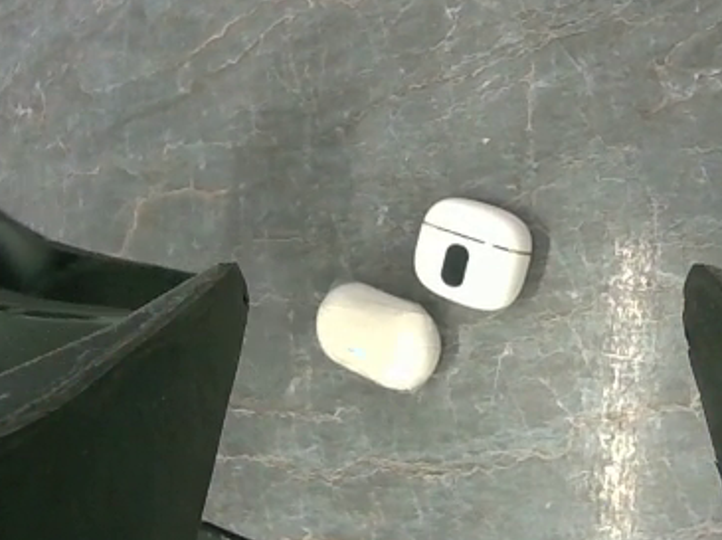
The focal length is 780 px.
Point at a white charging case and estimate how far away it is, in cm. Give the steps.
Position in the image: (473, 244)
Opposite edges: (418, 238), (526, 269)
Span in pixels = sqrt((526 - 418)^2 + (269 - 238)^2) = 112 px
Physical span ≈ 5.2 cm
Distance from the camera = focal length * physical span / span in pixels = 780 * 5.2 / 112 = 36.2 cm
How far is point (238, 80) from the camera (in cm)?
45.0
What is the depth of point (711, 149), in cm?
31.2
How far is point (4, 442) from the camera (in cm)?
7.3
